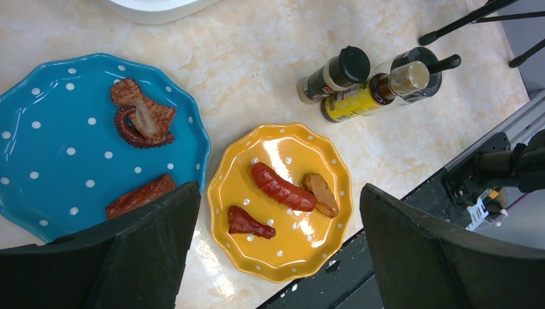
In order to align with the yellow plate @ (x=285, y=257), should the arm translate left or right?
Right

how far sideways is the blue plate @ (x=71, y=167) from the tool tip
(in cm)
Left by 20.6 cm

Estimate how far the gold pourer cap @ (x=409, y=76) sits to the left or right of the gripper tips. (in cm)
Right by 12.6 cm

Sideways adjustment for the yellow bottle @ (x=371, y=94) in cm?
Right by 10.4 cm

